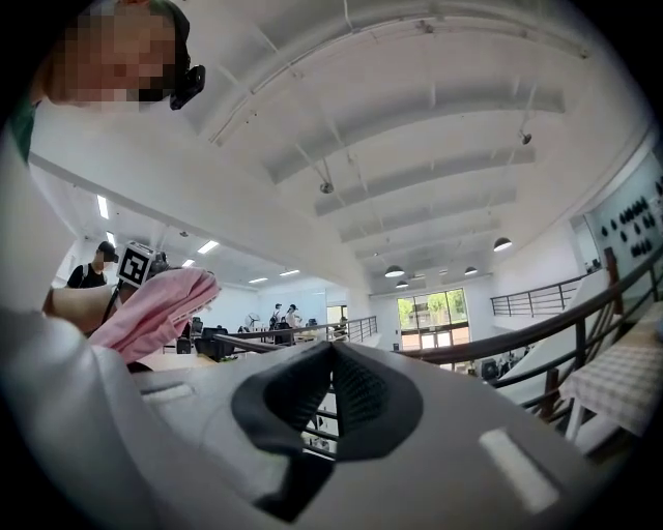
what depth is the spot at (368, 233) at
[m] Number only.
4.90
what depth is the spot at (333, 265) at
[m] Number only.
4.74
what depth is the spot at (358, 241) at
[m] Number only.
5.57
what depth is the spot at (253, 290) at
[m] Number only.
7.06
